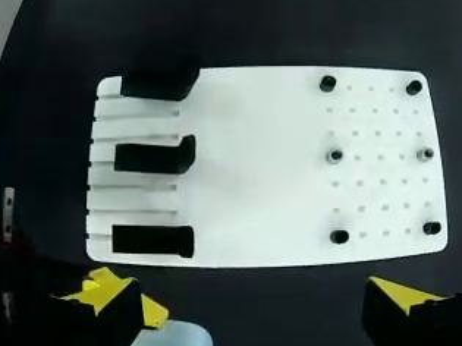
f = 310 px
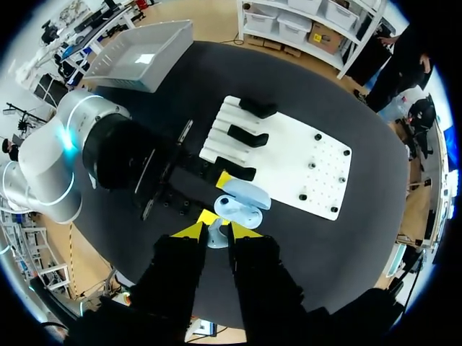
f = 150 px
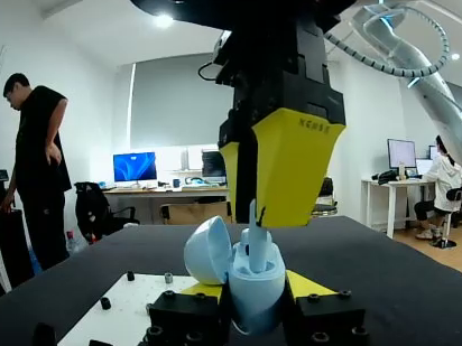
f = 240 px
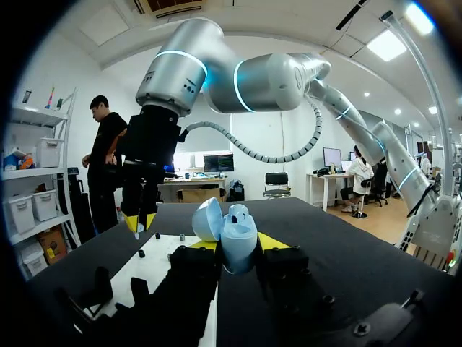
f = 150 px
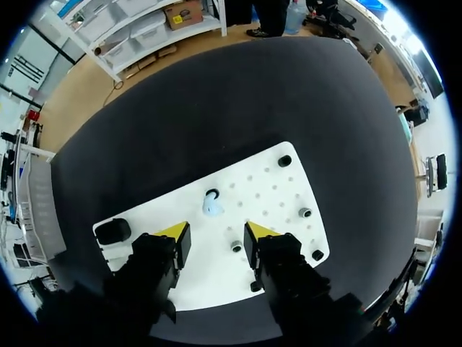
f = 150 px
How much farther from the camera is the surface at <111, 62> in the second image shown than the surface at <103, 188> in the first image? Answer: 4.1 inches
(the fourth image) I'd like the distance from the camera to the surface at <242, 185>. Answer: 109.8 inches
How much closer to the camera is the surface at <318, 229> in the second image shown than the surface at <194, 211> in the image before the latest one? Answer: 11.6 inches
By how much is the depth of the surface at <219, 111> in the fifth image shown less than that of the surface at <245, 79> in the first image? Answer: 2.9 inches
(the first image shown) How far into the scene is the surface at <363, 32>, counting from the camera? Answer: 9.8 inches
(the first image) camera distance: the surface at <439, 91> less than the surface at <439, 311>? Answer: no
